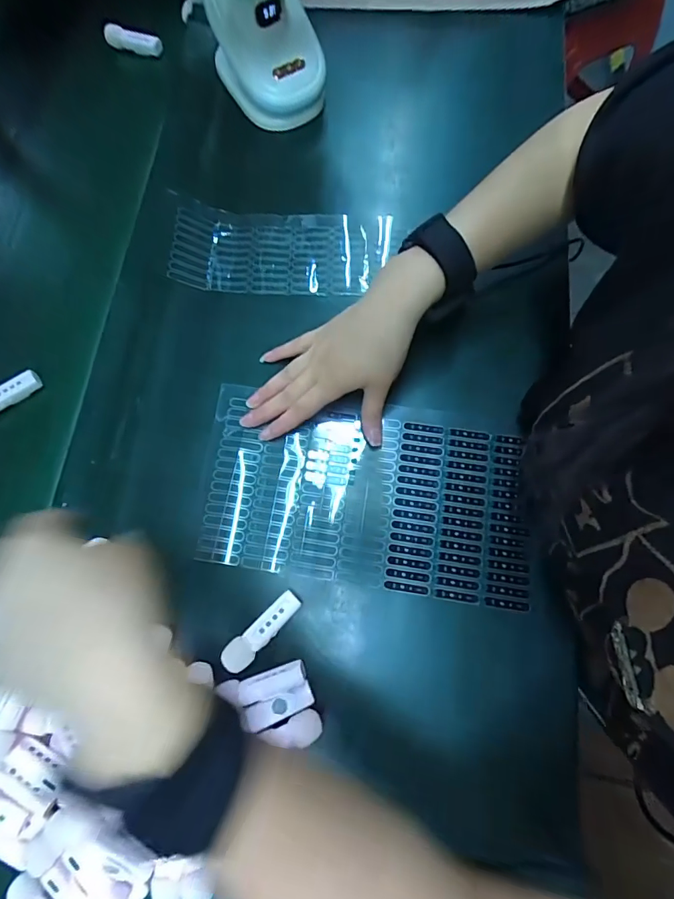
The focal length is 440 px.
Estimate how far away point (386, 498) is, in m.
0.34
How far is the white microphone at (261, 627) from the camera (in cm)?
31.0
